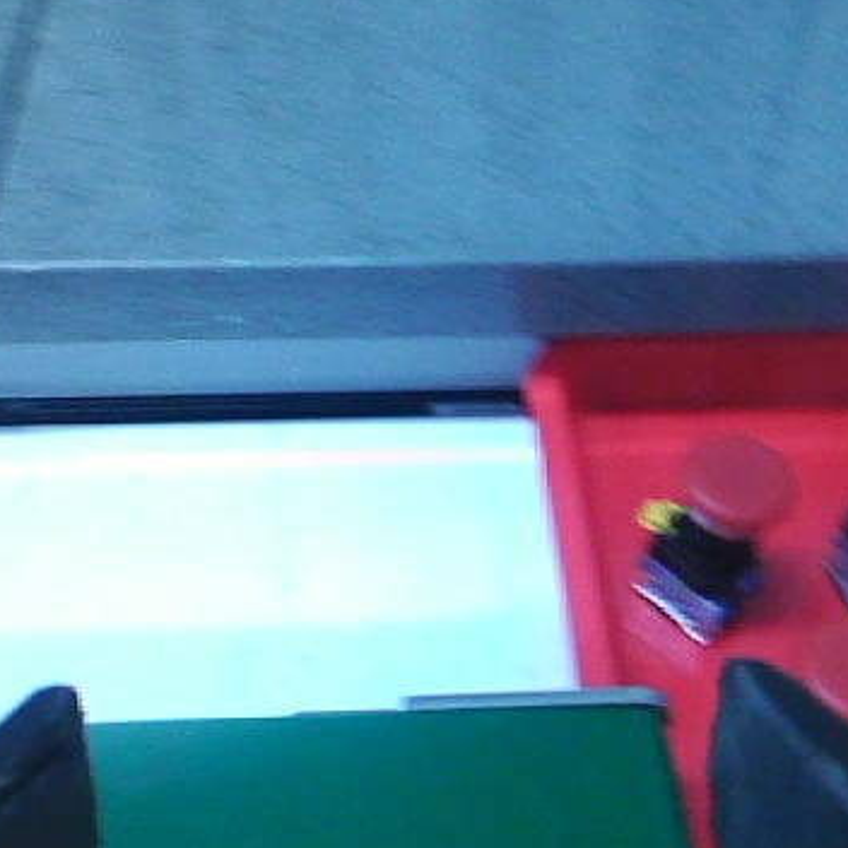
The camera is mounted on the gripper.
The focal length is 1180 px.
Query: How far do the fingertips need to slide left or right to match up with the red tray located at [591, 519]? (Unit: mm) Use signs: + is right.
Result: 73
Query: Given the gripper's current pointing direction, how far ahead of the fingertips is the red tray located at [591, 519]? (Unit: mm)
Result: 322
